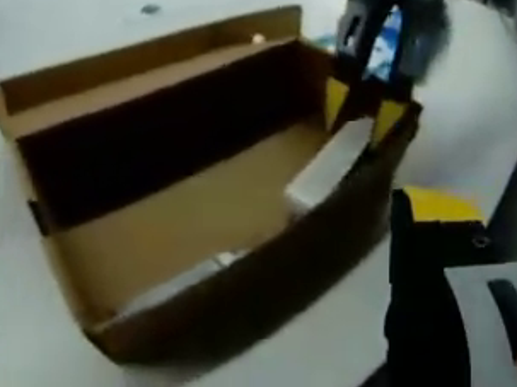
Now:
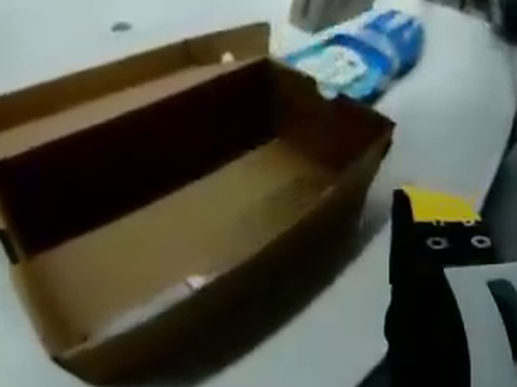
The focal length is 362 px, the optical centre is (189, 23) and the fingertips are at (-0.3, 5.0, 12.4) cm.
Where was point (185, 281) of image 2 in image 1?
[215, 257]
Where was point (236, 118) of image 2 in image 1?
[267, 97]
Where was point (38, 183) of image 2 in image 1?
[68, 157]
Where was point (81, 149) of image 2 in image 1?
[111, 125]
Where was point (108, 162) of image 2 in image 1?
[139, 138]
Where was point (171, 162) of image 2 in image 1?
[202, 139]
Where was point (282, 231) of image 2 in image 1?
[311, 210]
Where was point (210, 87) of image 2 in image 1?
[241, 67]
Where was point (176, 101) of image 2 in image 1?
[206, 80]
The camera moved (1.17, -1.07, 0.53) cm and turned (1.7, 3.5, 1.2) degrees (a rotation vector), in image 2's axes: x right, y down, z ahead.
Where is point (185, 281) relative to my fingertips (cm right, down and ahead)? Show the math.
Same point in image 1: (215, 257)
Lens distortion: too large to triangulate
Depth by eye ≈ 20.1 cm
Right of the camera ≈ -0.3 cm
Down from the camera ≈ 17.5 cm
Offset = (right, down, depth) − fingertips = (-0.3, 17.5, 20.1) − (-0.3, 5.0, 12.4) = (0.0, 12.5, 7.7) cm
Between the fingers? no
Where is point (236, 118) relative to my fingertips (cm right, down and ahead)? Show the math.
Same point in image 1: (267, 97)
Lens distortion: too large to triangulate
Depth by eye ≈ 36.1 cm
Right of the camera ≈ 4.8 cm
Down from the camera ≈ 9.7 cm
Offset = (right, down, depth) − fingertips = (4.8, 9.7, 36.1) − (-0.3, 5.0, 12.4) = (5.1, 4.7, 23.7) cm
Between the fingers? no
